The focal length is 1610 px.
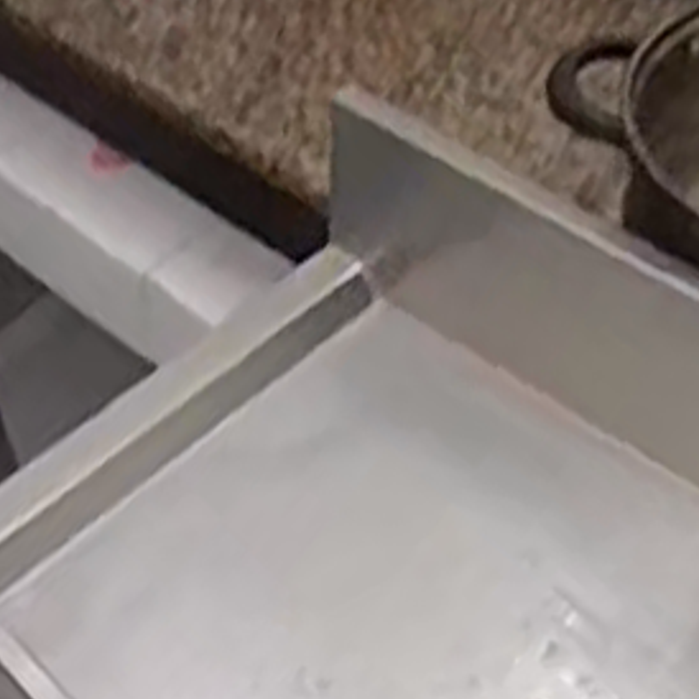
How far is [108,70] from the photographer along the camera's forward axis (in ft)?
3.390

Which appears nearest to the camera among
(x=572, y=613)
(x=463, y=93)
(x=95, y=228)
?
(x=572, y=613)

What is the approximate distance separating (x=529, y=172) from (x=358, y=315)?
139mm

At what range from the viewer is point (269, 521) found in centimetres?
81.9

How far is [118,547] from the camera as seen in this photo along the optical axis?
32.07 inches

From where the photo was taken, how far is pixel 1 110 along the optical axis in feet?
4.581

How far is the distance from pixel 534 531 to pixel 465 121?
0.285 meters

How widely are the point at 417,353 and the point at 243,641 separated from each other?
215mm

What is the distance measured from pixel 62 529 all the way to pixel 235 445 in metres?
0.103

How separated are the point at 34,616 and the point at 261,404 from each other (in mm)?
168

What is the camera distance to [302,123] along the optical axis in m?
0.987

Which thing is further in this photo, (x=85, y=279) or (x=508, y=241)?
(x=85, y=279)

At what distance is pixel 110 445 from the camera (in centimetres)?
83.1

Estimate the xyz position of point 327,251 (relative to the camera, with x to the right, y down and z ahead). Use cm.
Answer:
(-1.3, -5.6, 91.7)

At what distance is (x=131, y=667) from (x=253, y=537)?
0.307 ft

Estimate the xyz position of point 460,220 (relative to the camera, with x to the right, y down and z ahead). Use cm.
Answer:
(6.3, -7.3, 91.9)

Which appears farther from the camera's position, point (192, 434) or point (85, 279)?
point (85, 279)

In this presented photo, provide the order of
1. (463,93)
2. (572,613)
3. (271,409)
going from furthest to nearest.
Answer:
(463,93) → (271,409) → (572,613)

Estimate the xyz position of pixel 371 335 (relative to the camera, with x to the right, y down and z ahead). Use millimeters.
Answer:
(12, -8, 906)

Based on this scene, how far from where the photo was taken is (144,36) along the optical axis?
1049mm

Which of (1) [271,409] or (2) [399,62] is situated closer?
(1) [271,409]

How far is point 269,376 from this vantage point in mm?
877

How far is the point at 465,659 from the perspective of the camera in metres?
0.755
